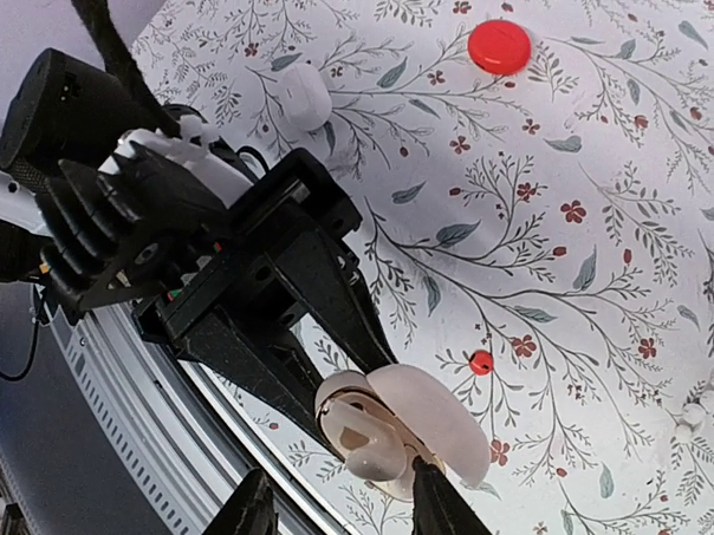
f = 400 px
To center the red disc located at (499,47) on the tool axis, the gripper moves 119 mm right and 136 mm up.
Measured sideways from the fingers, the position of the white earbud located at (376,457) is 10 mm right.
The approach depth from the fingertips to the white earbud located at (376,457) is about 16 mm.
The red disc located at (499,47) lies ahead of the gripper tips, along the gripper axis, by 233 mm.
